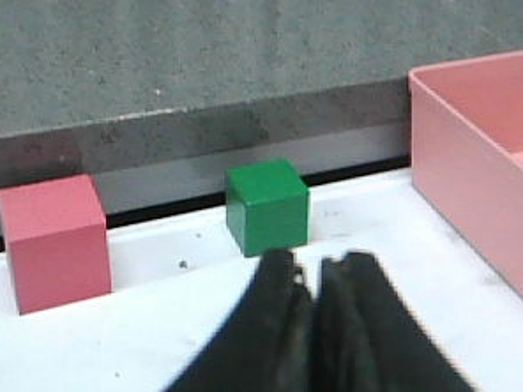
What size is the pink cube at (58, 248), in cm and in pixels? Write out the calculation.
Real size: about 8.0 cm
Edges: (45, 182), (69, 301)
Apparent size = sqrt((69 - 45)^2 + (301 - 182)^2) = 121 px
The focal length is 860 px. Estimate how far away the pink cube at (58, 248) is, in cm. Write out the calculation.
Distance from the camera = focal length * real size / apparent size = 860 * 8.0 / 121 = 56.9 cm
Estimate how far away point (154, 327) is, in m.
0.554
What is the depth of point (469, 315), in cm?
56.9
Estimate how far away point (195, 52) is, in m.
0.700
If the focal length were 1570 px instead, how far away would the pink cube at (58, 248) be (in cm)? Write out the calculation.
Distance from the camera = focal length * real size / apparent size = 1570 * 8.0 / 121 = 103.8 cm
